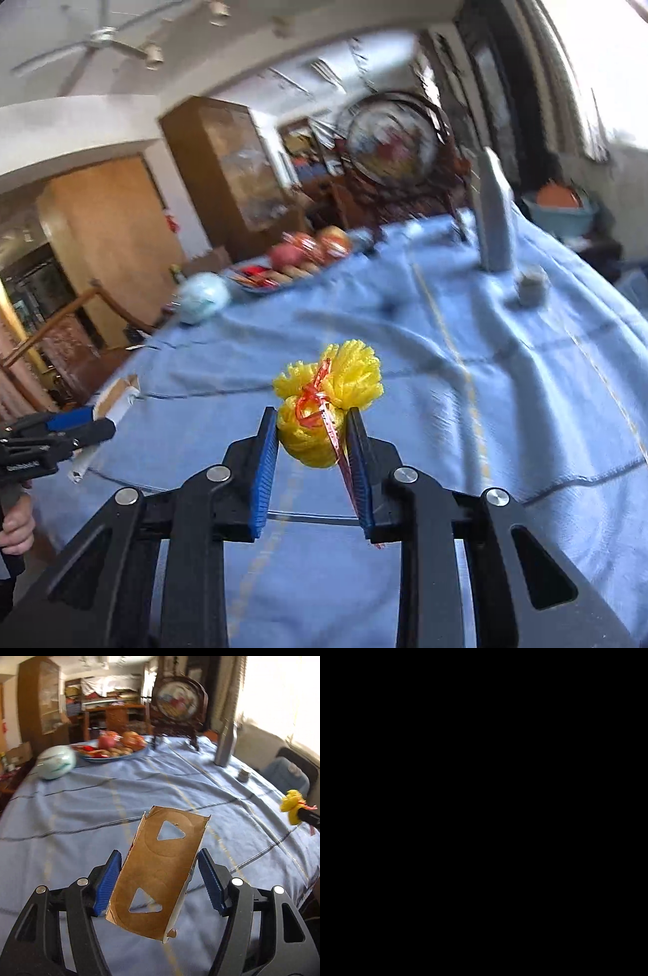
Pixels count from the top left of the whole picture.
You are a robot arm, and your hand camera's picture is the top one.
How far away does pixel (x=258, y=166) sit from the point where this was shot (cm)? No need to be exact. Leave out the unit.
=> 291
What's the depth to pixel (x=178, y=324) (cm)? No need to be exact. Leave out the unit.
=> 68
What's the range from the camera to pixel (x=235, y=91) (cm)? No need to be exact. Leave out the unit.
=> 256
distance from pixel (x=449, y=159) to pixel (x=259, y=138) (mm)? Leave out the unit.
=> 3232
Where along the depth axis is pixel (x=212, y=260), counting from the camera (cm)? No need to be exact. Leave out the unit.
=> 239
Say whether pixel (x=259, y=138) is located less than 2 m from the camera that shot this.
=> no
